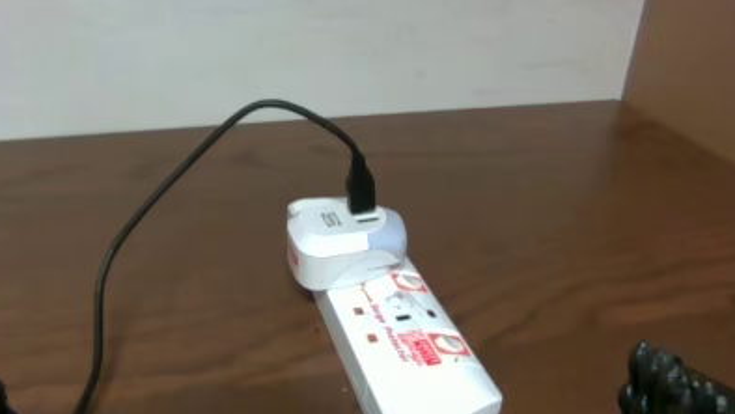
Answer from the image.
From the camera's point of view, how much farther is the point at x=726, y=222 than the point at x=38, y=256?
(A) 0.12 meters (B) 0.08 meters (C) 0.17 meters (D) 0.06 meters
(A) 0.12 meters
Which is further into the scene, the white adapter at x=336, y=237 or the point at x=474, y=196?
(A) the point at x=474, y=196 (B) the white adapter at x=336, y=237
(A) the point at x=474, y=196
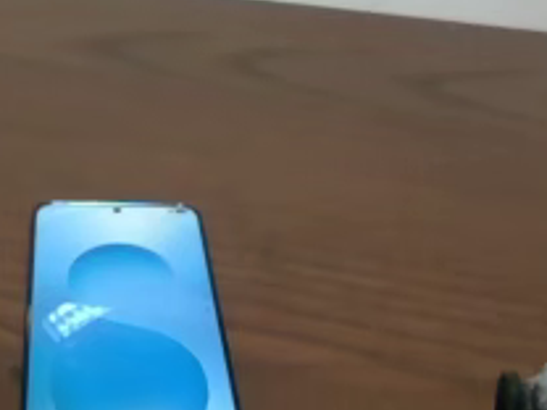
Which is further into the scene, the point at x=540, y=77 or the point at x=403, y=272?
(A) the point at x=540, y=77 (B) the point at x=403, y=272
(A) the point at x=540, y=77
